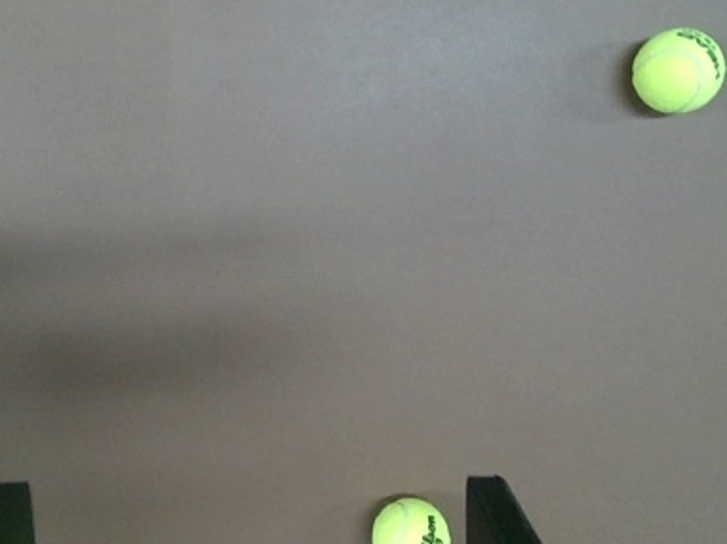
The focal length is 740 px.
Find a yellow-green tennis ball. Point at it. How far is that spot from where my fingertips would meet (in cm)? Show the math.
Where the fingertips would meet: at (250, 489), depth ~ 16.4 cm
Yellow-green tennis ball: at (678, 65), depth ~ 56.8 cm
Forward = object depth - fingertip depth = 56.8 - 16.4 = 40.4 cm
Right of the fingertips ~ 30.5 cm
Down from the fingertips ~ -18.1 cm
Straight-line distance = sqrt(forward**2 + right**2 + down**2) = sqrt(40.4**2 + 30.5**2 + (-18.1)**2) = 53.8 cm
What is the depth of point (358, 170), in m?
0.640
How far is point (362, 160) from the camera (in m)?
0.639
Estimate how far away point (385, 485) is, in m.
0.677
